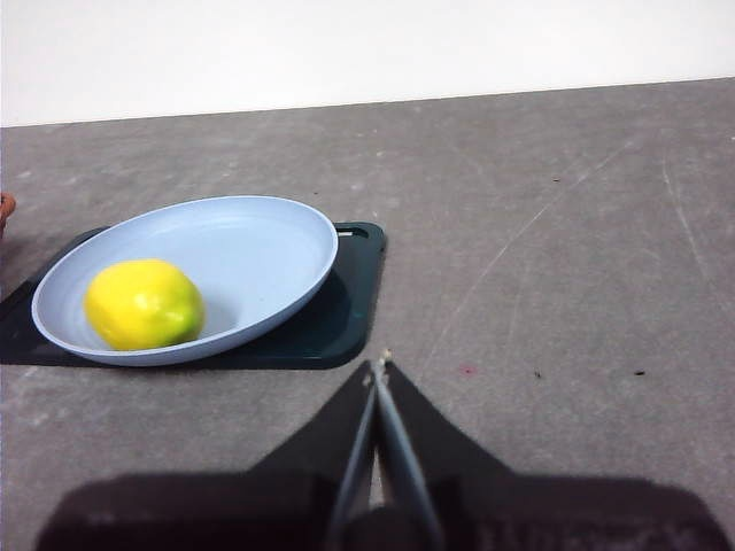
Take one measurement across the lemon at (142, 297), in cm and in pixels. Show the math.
Physical span ≈ 5.2 cm
Opposite edges: (138, 259), (148, 347)
Span in pixels = sqrt((148 - 138)^2 + (347 - 259)^2) = 89 px
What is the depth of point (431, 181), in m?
0.493
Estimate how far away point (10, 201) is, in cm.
39.3
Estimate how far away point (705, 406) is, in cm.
25.2
